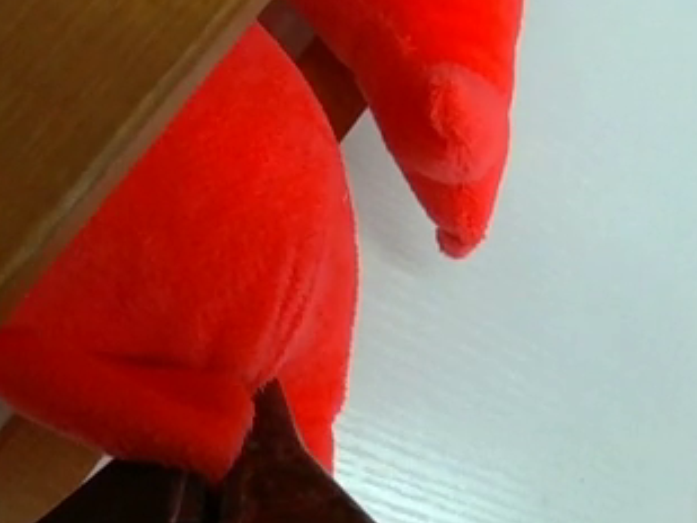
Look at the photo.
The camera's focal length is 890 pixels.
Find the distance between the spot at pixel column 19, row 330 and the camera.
4.1 in.
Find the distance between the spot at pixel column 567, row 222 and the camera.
10.7 in.
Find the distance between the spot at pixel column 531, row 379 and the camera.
10.4 in.
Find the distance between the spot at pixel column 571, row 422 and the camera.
10.6 in.
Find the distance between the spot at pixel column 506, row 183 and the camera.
10.4 in.
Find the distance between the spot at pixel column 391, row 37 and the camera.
7.0 in.
